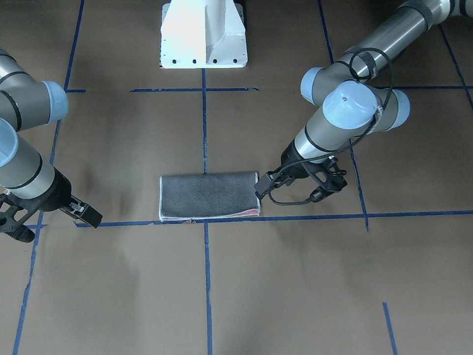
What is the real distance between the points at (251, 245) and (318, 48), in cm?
67.3
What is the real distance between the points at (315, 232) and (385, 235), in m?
0.177
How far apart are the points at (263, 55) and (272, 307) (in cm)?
73.8
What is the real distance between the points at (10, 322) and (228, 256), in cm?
48.7
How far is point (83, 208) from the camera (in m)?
0.630
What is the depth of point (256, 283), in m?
0.780
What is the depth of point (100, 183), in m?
0.862
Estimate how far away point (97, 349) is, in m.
0.709
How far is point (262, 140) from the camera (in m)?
0.935
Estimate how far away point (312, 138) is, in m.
0.610
